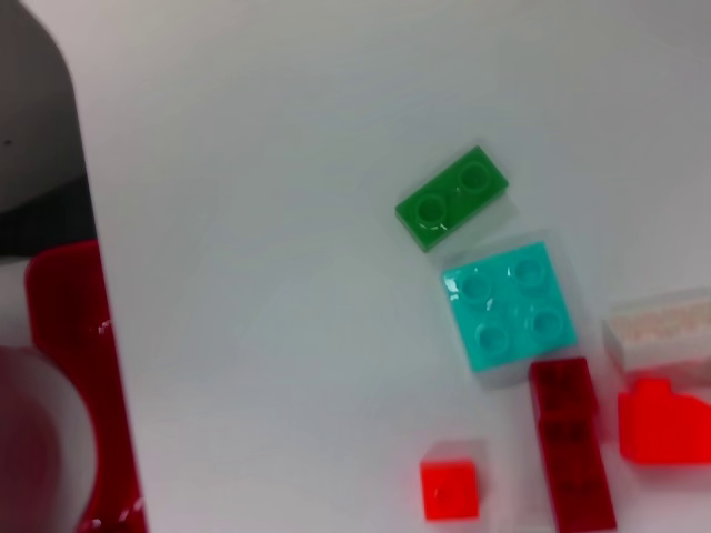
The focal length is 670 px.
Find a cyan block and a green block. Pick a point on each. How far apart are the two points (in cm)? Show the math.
Cyan block: at (507, 300), depth ≈ 19.6 cm
Green block: at (456, 194), depth ≈ 20.1 cm
Gap in the image plane ≈ 3.4 cm
Depth gap = 20.1 − 19.6 = 0.5 cm
Straight-line distance = √(gap in the image plane² + depth gap²) = √(3.4² + 0.5²) = 3.4 cm
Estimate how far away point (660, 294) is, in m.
0.202
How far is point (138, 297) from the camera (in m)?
0.213
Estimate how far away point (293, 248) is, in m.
0.211
